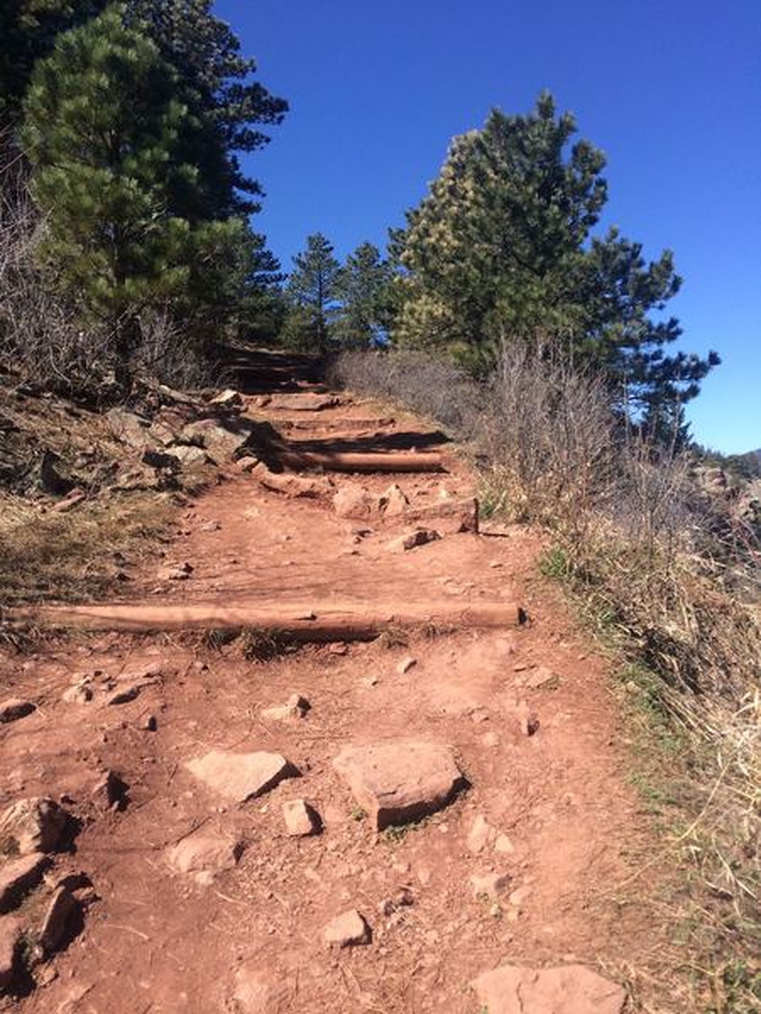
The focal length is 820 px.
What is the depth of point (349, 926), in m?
2.225
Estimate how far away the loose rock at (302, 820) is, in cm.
264.1
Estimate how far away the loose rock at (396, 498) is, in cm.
642.6
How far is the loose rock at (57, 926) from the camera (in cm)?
213.1
